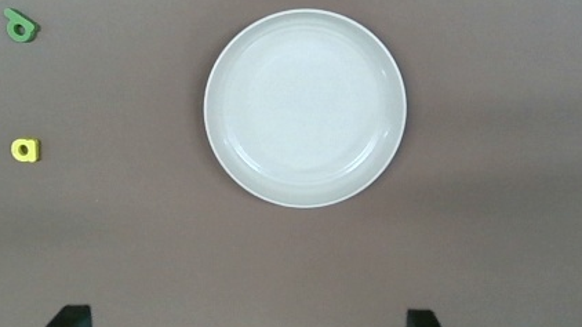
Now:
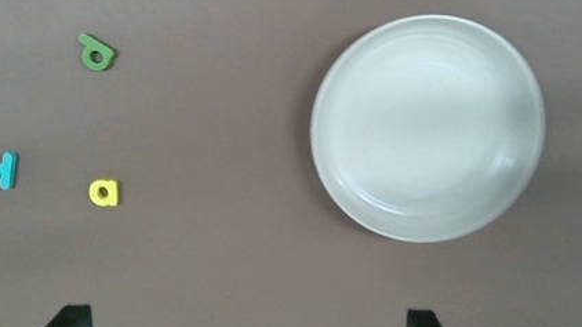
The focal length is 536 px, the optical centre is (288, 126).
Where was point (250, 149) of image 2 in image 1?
[154, 119]
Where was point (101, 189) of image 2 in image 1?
[22, 147]
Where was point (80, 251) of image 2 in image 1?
[3, 201]
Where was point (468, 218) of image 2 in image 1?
[341, 189]
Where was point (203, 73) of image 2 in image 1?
[114, 49]
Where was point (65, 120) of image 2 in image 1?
out of view
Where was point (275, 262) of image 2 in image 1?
[174, 220]
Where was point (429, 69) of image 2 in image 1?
[312, 57]
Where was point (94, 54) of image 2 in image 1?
[18, 27]
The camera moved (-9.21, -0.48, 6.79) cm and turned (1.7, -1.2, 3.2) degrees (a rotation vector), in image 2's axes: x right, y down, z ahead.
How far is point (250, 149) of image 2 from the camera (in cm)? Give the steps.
Same point in image 1: (154, 119)
Lens distortion: small
Corrected for the turn = (154, 119) rotated by (-1.7, 1.2, -3.2) degrees = (166, 142)
Disparity in x = 166 - 250 = -84 px
Pixels from centre = 166 - 288 = -122 px
Depth = (focal length * move right - pixels from centre * move ahead) / disparity = (536 * (-9.21) - (-122) * 6.79) / (-84) = (-4936.56 - (-828.38)) / (-84) = -4108.18 / (-84) = 48.9 cm
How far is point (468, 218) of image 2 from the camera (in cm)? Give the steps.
Same point in image 1: (341, 189)
Lens distortion: small
Corrected for the turn = (341, 189) rotated by (-1.7, 1.2, -3.2) degrees = (356, 202)
Disparity in x = 356 - 468 = -112 px
Pixels from centre = 356 - 288 = 68 px
Depth = (focal length * move right - pixels from centre * move ahead) / disparity = (536 * (-9.21) - 68 * 6.79) / (-112) = (-4936.56 - 461.72) / (-112) = -5398.28 / (-112) = 48.2 cm
